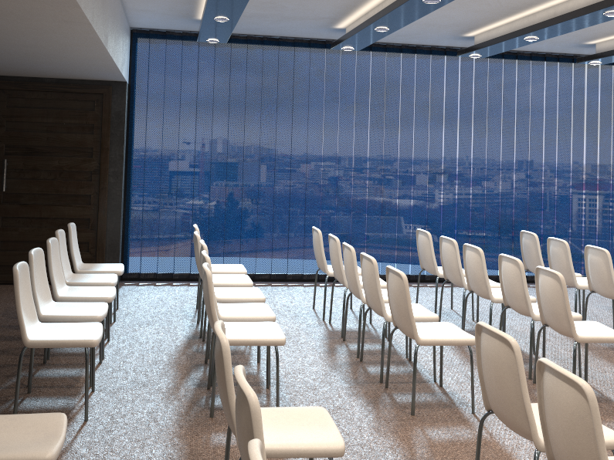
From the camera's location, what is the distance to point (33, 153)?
785cm

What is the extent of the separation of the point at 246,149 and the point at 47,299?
3961 mm

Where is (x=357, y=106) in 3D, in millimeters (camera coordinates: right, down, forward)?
(667, -1611, 8734)

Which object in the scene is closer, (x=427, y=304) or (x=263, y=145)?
(x=427, y=304)

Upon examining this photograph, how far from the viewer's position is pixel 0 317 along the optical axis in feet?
21.3

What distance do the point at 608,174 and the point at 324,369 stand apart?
6.07 m

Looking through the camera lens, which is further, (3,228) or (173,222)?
(173,222)

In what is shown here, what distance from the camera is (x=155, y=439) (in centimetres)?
401

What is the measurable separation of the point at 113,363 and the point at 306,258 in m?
3.88

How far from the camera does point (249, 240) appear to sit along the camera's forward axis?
28.4 feet

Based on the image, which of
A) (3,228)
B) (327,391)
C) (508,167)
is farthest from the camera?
(508,167)

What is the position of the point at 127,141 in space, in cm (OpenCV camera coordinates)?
(-225, -110, 832)

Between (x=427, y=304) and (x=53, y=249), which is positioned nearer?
(x=53, y=249)

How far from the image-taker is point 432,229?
913 centimetres

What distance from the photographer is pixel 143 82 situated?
818 centimetres

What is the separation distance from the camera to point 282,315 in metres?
7.11

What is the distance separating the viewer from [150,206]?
837 centimetres

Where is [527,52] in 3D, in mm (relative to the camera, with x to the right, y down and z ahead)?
(3044, -2435, 9234)

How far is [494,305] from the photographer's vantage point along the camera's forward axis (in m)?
8.06

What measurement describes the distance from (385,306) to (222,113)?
3.92 meters

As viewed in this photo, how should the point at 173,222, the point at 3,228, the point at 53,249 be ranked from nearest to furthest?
1. the point at 53,249
2. the point at 3,228
3. the point at 173,222

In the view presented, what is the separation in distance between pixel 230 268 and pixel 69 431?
3147 mm

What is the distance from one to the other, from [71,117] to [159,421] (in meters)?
4.77
